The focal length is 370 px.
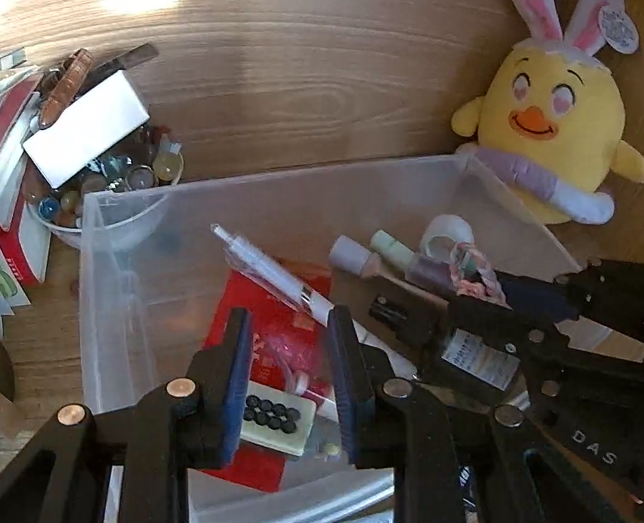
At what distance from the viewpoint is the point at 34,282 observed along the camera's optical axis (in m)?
0.178

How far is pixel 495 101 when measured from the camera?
30.2cm

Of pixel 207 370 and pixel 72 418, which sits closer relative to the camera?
pixel 72 418

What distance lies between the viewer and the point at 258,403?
0.456 ft

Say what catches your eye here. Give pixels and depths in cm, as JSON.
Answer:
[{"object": "red packet", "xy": [288, 318], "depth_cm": 18.5}, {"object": "mahjong tile", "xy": [273, 417], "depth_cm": 13.6}]

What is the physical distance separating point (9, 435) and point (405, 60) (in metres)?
0.396

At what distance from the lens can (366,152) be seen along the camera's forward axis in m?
0.352

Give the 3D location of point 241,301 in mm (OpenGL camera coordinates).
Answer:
(-41, -21, -187)

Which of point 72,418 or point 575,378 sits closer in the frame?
point 72,418

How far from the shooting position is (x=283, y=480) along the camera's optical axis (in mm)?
156

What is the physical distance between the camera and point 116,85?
0.155 m

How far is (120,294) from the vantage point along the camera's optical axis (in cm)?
17.9

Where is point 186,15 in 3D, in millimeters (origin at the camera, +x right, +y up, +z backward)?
(-90, 165, -196)

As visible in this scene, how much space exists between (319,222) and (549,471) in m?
0.194

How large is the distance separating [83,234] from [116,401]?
7.3 centimetres

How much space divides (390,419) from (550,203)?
0.853 ft

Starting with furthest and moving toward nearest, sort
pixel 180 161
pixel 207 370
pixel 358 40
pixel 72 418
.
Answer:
pixel 358 40, pixel 180 161, pixel 207 370, pixel 72 418

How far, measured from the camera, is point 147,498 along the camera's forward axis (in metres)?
0.048
